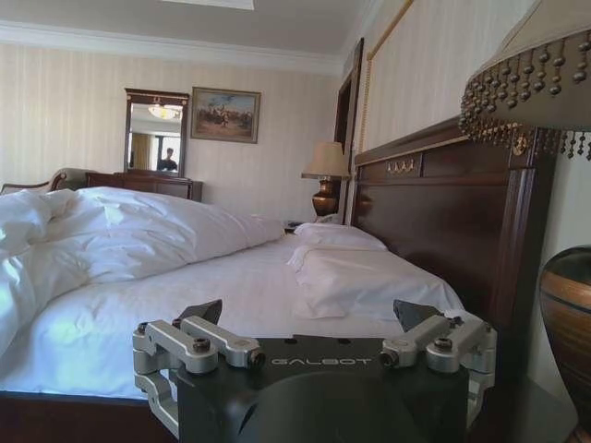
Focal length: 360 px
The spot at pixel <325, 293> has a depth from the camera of 37 inches.
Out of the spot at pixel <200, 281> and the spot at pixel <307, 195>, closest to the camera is the spot at pixel <200, 281>.
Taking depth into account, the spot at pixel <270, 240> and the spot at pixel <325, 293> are 44 inches apart.
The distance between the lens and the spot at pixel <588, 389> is 14 inches.
